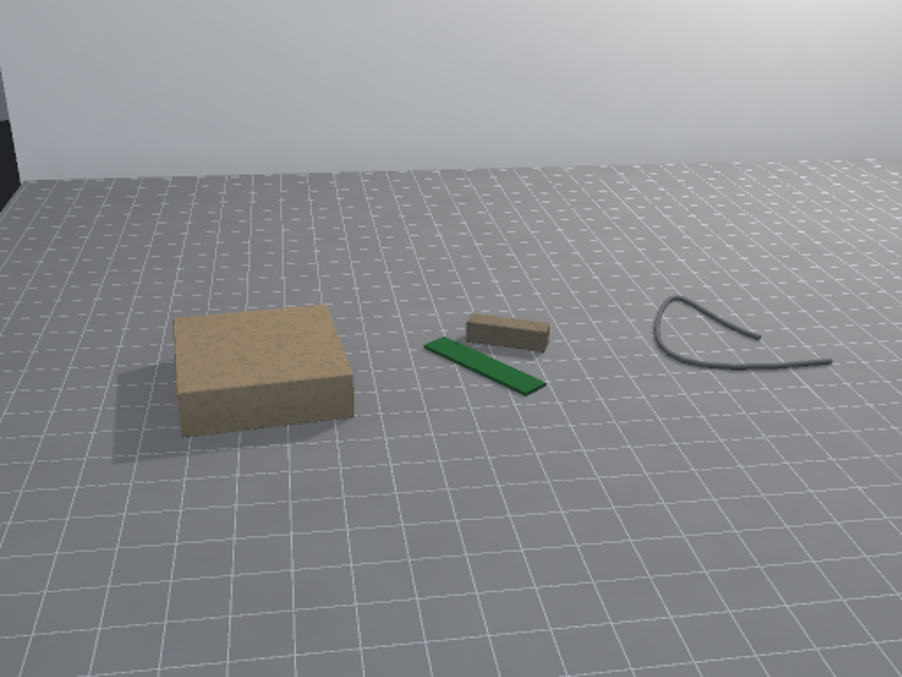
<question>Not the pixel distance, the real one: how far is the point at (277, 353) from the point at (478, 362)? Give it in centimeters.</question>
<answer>Roughly 15.5 centimeters.</answer>
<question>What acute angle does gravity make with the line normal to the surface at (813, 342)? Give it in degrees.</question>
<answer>Roughly 0 deg.</answer>
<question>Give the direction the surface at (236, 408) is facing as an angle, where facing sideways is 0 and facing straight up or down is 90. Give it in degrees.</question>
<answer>Roughly 0 deg.</answer>
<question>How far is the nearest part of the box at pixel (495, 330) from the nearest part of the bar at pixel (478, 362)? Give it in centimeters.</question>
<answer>Roughly 1.0 centimeters.</answer>
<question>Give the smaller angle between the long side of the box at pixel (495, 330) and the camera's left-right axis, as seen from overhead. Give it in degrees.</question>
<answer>Roughly 15 deg.</answer>
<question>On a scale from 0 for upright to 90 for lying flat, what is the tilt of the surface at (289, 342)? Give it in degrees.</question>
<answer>Roughly 90 deg.</answer>
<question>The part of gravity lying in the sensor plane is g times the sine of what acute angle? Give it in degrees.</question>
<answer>Roughly 64 deg.</answer>
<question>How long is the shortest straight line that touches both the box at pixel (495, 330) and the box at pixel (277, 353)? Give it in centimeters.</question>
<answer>Roughly 10.7 centimeters.</answer>
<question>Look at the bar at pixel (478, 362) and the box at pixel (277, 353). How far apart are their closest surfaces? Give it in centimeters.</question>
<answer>Roughly 7.2 centimeters.</answer>
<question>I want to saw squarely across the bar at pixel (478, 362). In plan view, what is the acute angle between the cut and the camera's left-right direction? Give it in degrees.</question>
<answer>Roughly 46 deg.</answer>
